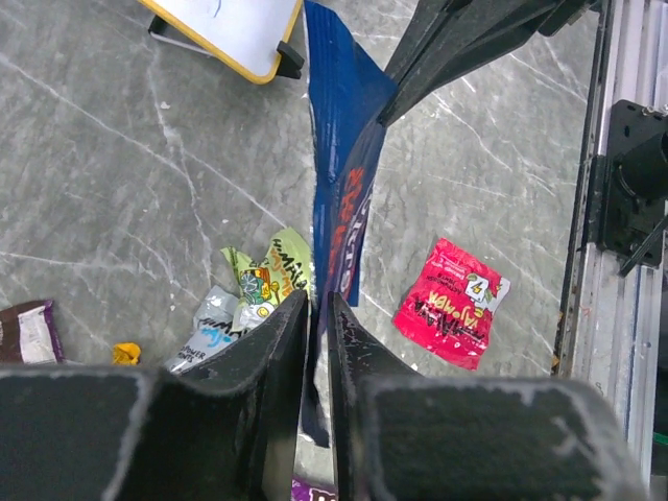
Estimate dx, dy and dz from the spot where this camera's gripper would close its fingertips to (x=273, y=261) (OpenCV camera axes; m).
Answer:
(-0.053, -0.012, 0.208)

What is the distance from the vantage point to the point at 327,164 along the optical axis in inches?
4.78

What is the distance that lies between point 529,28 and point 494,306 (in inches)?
11.15

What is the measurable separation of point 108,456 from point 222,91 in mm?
452

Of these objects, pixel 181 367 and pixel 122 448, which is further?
pixel 181 367

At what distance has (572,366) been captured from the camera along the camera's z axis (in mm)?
401

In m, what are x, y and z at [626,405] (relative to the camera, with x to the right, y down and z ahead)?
(0.288, 0.149, 0.396)

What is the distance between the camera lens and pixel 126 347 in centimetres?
34.2

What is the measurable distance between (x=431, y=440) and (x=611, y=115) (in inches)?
23.03

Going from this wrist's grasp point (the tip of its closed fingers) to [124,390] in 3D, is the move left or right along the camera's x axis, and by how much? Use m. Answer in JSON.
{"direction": "left", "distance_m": 0.018}

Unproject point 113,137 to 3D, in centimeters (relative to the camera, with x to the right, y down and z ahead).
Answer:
(-21.7, -11.5, 40.1)

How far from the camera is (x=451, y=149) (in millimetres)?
447

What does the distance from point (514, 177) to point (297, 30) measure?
29.5 cm

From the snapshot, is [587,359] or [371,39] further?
[371,39]

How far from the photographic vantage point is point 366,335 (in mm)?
101

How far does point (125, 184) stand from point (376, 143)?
0.314m

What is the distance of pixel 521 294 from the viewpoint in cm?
41.3

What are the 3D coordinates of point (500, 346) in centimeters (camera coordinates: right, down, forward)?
(16.3, 9.0, 39.6)

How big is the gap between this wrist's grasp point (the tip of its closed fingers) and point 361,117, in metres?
0.066

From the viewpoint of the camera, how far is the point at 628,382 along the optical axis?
403 mm

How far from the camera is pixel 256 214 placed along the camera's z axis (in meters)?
0.399

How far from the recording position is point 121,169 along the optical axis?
0.393 metres

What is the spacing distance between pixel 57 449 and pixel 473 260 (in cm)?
41.3

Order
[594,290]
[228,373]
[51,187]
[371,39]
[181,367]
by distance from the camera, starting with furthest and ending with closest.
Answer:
[371,39]
[594,290]
[51,187]
[181,367]
[228,373]

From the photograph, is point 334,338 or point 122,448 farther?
point 334,338

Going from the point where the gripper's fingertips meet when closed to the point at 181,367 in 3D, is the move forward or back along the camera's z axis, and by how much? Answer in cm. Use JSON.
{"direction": "forward", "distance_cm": 17.6}

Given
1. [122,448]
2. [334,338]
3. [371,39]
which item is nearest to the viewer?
[122,448]
